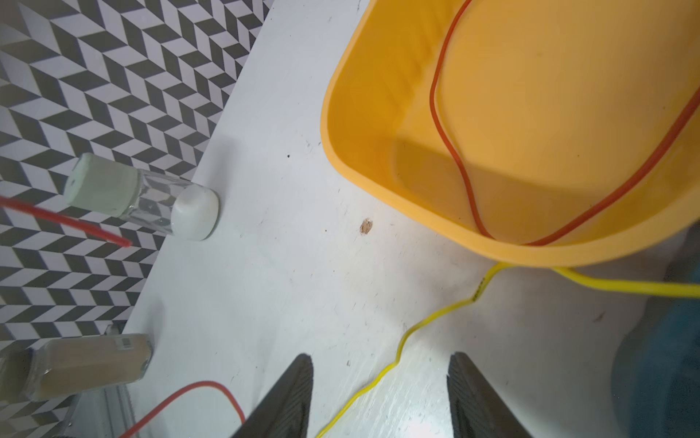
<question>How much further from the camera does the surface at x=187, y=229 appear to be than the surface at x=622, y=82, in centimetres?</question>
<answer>16.2 cm.</answer>
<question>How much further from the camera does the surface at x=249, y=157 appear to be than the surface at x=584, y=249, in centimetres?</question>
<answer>25.4 cm.</answer>
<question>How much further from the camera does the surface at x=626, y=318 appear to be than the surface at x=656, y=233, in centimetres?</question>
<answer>4.1 cm.</answer>
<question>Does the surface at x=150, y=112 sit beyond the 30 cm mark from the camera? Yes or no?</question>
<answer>Yes.</answer>
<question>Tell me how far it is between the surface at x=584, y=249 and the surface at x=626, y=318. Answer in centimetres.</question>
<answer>6.8 cm.</answer>
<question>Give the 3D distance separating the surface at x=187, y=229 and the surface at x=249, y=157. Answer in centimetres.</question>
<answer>11.4 cm.</answer>
